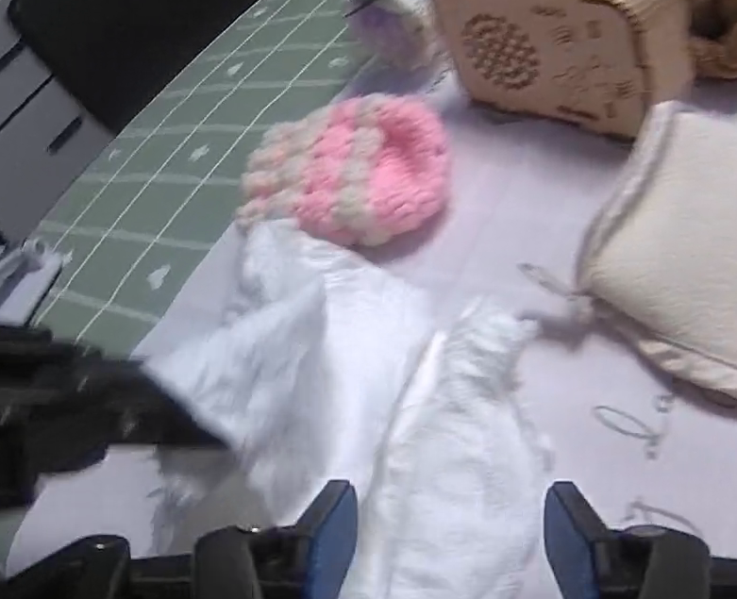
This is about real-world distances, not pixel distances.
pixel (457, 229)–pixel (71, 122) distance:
1.849 m.
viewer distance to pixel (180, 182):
0.411 m.
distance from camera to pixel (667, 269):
0.213 m.
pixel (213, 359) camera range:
0.161 m.
